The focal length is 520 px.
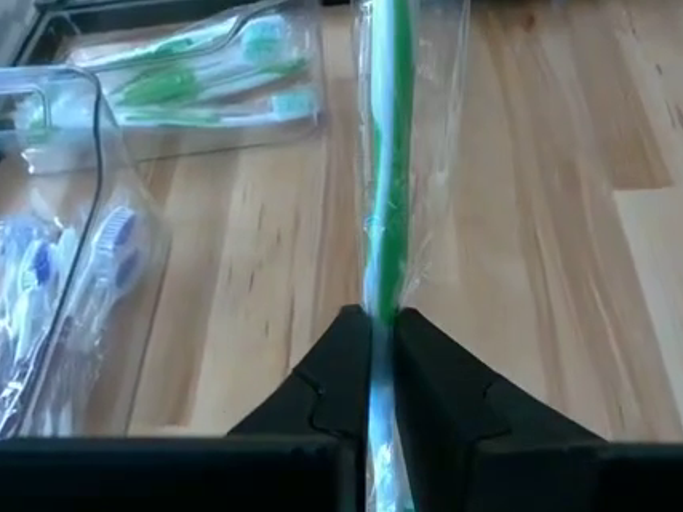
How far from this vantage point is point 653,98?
0.324 m

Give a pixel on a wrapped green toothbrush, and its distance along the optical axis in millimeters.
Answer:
[387,149], 96 millimeters

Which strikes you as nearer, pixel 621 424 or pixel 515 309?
pixel 621 424

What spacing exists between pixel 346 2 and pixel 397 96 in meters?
0.369

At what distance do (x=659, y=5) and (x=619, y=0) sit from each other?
2.7 cm

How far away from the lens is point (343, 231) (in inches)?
11.95

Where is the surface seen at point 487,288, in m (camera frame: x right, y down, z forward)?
(0.076, 0.017, 0.272)

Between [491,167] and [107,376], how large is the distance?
0.813ft

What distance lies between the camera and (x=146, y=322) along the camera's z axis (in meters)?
0.289

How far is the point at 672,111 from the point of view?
12.47 inches

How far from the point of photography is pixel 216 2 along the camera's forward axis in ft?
1.381

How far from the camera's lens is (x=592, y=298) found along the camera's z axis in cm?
26.2

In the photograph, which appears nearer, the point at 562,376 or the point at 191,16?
the point at 562,376

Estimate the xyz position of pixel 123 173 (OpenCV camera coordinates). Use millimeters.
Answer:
(-122, -46, 288)

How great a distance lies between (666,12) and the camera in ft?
1.194

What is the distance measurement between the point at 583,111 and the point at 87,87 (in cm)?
29.0

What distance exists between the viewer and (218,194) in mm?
331

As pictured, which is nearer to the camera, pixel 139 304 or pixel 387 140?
pixel 387 140
